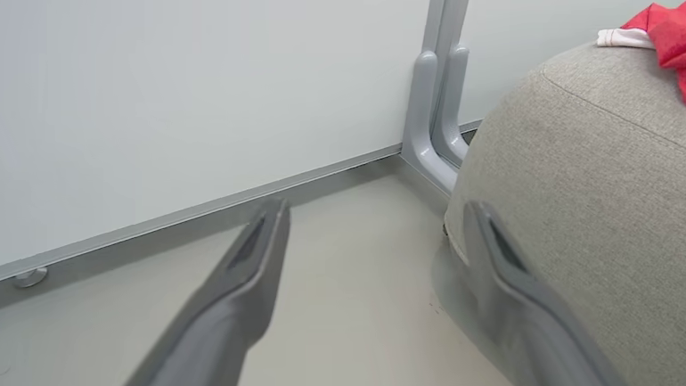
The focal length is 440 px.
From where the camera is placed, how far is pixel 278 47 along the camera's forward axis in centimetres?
53.6

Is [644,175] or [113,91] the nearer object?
[644,175]

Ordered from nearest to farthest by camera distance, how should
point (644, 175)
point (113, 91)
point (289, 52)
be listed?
point (644, 175)
point (113, 91)
point (289, 52)

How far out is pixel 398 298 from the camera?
58.7cm

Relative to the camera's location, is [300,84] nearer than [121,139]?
No

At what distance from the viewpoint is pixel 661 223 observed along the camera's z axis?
0.30 meters

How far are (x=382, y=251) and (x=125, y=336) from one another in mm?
363

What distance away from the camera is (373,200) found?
2.478 feet

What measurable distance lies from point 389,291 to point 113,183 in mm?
375

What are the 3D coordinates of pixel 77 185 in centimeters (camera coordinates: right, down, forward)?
(-29.8, -0.8, 49.5)

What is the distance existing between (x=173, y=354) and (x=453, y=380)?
0.50 metres

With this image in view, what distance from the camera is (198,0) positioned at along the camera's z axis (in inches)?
18.14

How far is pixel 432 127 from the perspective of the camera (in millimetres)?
753

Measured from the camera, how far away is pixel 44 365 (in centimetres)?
47.5

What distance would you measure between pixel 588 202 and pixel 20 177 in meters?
0.55

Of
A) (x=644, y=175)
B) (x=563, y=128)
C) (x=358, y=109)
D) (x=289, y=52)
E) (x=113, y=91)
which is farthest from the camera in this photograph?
(x=358, y=109)

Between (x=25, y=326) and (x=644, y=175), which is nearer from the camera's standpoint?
(x=644, y=175)

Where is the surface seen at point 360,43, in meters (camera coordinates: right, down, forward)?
(0.024, -0.201, 0.592)

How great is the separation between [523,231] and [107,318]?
49.4 centimetres

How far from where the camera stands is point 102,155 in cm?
49.3

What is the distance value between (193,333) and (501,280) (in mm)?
60

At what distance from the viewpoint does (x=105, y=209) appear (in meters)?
0.53

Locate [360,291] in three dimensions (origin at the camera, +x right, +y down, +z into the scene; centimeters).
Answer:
(2.5, 13.6, 59.3)
